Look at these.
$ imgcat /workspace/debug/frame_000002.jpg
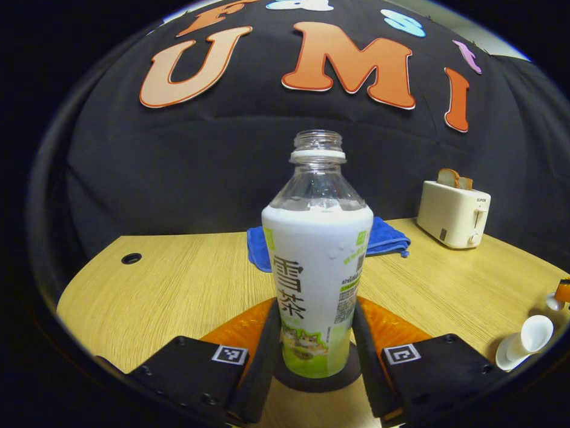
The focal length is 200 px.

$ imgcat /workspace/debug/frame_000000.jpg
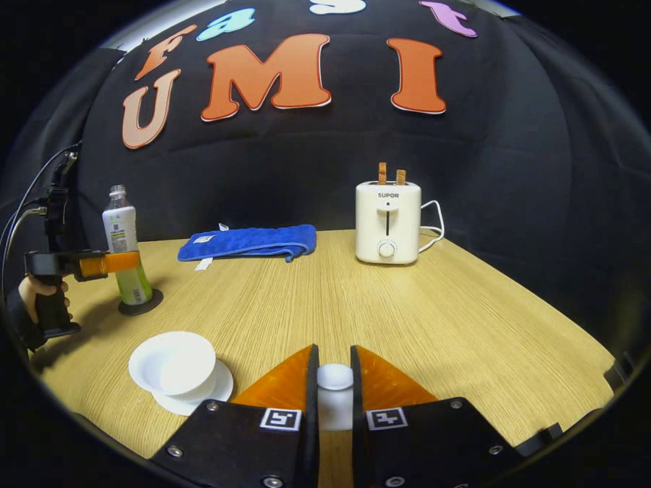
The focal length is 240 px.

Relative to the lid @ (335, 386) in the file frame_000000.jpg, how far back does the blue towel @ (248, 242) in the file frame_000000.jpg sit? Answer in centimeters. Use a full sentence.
The additional distance from the camera to the blue towel @ (248, 242) in the file frame_000000.jpg, beyond the lid @ (335, 386) in the file frame_000000.jpg, is 43.5 centimetres.

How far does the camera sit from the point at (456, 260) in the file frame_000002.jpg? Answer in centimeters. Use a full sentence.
The scene depth at the point at (456, 260) in the file frame_000002.jpg is 25.5 centimetres.

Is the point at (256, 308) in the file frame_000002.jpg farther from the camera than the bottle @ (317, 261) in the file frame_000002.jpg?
yes

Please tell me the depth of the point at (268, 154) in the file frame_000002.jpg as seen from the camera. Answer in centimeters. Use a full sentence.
The distance between the lens and the point at (268, 154) in the file frame_000002.jpg is 38.0 centimetres.

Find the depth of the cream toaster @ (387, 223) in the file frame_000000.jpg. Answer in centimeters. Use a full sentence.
From the lens, the cream toaster @ (387, 223) in the file frame_000000.jpg is about 42.7 centimetres away.

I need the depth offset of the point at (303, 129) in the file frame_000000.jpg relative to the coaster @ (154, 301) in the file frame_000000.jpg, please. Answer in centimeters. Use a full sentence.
Relative to the camera, the point at (303, 129) in the file frame_000000.jpg is deeper than the coaster @ (154, 301) in the file frame_000000.jpg by 24.7 centimetres.

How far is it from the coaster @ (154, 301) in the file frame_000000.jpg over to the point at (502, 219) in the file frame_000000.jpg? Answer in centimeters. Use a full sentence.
From the coaster @ (154, 301) in the file frame_000000.jpg to the point at (502, 219) in the file frame_000000.jpg it is 91.1 centimetres.

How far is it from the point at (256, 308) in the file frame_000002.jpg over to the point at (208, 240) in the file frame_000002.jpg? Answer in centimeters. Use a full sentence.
The distance of the point at (256, 308) in the file frame_000002.jpg from the point at (208, 240) in the file frame_000002.jpg is about 33.1 centimetres.

